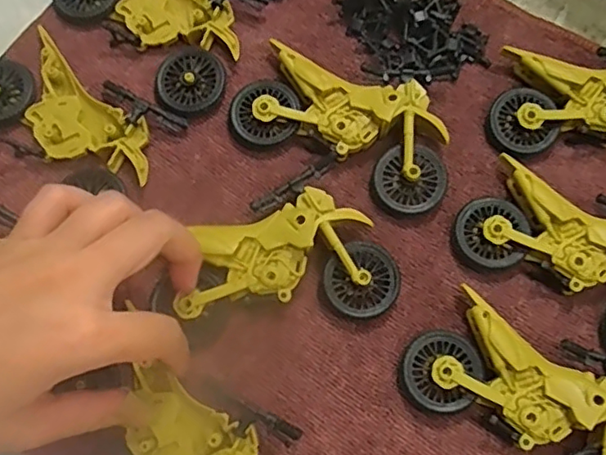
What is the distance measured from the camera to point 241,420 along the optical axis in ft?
0.846

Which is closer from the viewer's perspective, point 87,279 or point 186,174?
point 87,279

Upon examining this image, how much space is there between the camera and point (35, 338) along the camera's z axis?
0.201m

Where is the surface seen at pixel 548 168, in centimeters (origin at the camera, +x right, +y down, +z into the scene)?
(13.2, -3.1, 31.3)

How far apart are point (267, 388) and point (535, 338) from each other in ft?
0.434

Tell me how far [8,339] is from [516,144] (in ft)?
0.833

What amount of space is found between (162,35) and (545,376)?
261 mm

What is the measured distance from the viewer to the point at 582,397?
25.9 centimetres

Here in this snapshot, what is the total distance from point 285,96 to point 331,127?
3.1 centimetres

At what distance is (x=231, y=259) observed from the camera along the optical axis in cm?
27.7

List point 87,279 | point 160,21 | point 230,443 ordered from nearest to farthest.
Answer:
point 87,279
point 230,443
point 160,21

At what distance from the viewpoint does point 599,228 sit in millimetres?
284

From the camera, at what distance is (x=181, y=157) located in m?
0.307

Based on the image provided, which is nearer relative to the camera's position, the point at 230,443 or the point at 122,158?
the point at 230,443

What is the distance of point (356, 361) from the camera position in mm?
281

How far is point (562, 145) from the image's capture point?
315 millimetres

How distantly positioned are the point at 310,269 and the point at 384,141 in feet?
0.264

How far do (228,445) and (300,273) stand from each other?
3.29 inches

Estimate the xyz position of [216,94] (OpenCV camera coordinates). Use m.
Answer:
(-0.046, -0.070, 0.309)

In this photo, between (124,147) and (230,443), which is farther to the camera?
(124,147)

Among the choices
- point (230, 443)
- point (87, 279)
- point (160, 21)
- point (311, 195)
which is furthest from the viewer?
point (160, 21)

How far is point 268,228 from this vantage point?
28.1 cm

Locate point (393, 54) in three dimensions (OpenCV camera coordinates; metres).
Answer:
(0.050, -0.096, 0.323)
